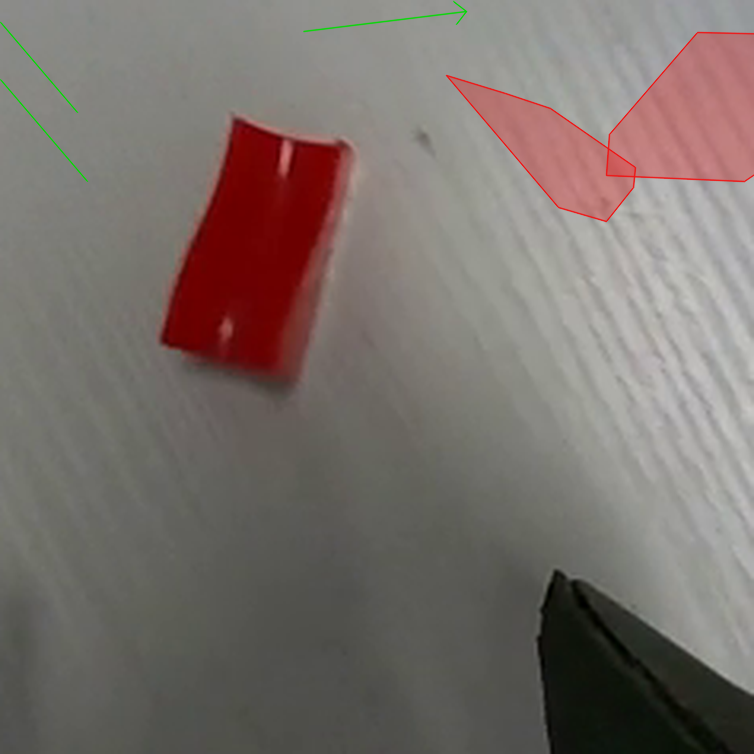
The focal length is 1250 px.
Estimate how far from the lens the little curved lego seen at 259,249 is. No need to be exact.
6 inches
